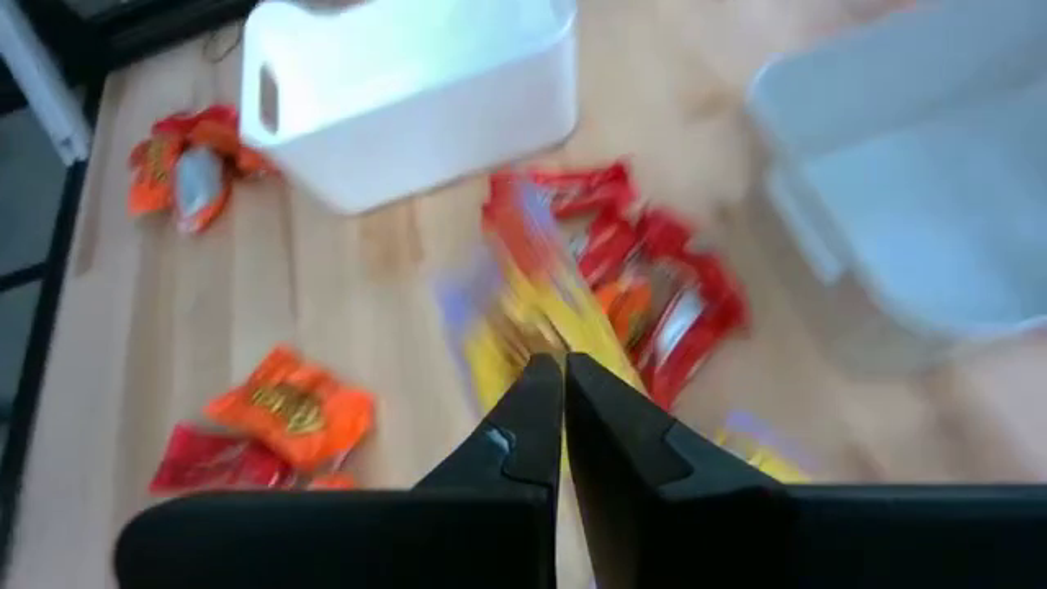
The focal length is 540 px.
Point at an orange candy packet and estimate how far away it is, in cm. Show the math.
Position in the image: (306, 414)
Edges: (271, 447), (318, 366)
Size in pixels = √((318 − 271)² + (447 − 366)²) = 94 px
Actual size ≈ 5.0 cm
Distance from the camera = focal length × actual size / size in pixels = 540 × 5.0 / 94 = 28.7 cm
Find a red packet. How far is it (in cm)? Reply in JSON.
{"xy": [213, 460], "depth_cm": 27.8}
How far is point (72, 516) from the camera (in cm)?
30.2
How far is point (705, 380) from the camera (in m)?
0.26
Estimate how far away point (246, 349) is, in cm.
32.8
